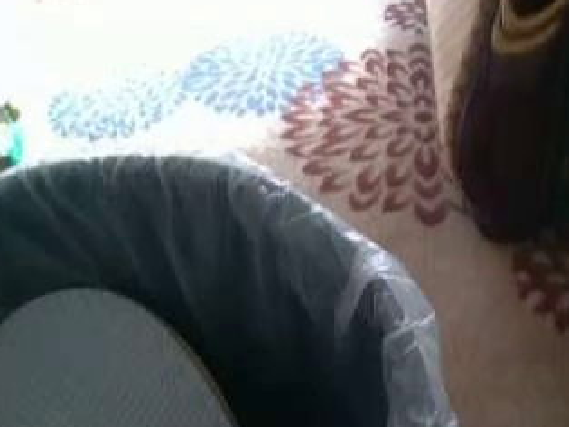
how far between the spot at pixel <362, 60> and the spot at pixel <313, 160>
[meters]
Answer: 0.345
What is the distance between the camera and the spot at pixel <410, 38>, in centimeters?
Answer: 140.5
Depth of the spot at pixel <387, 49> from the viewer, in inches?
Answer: 54.1
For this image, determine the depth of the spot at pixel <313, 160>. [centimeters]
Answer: 108.1
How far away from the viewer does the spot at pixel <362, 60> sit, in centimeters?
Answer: 134.4
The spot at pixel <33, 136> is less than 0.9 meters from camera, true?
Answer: no
